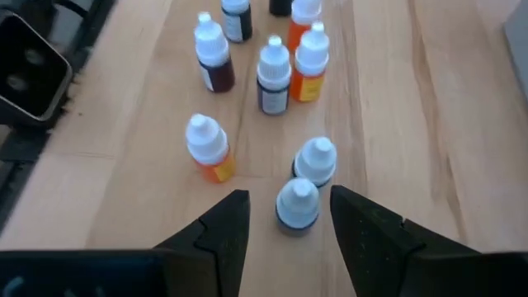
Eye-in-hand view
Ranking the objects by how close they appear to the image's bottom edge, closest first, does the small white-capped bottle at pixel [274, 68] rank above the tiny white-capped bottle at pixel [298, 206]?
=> no
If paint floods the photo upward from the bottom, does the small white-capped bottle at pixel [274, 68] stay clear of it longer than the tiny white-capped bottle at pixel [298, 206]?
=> yes
